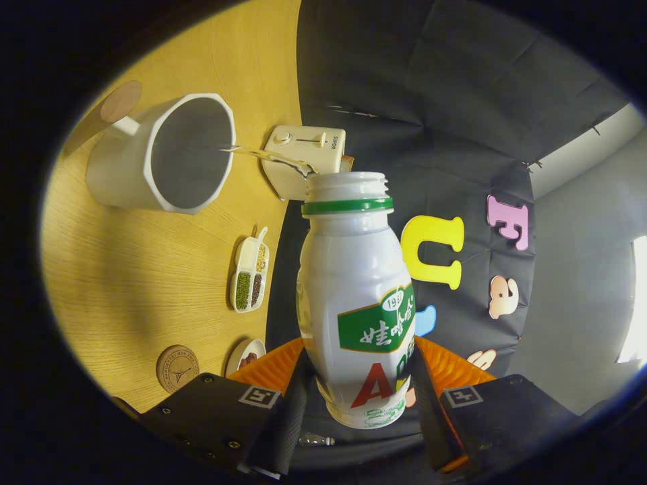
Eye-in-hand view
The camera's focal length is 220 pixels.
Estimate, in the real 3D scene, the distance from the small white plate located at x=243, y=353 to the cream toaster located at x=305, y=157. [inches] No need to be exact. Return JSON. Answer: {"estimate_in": 21}
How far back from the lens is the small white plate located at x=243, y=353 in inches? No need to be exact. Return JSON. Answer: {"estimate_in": 17}
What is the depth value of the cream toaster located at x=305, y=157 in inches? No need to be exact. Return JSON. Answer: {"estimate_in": 18}
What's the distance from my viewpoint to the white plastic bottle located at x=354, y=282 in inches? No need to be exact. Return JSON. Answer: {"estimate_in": 3}
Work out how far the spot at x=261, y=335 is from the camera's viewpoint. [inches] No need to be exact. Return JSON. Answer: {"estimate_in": 26}
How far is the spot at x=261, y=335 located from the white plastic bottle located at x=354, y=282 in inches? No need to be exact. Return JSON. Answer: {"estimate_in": 27}
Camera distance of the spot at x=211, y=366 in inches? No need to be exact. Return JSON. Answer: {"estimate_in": 12}
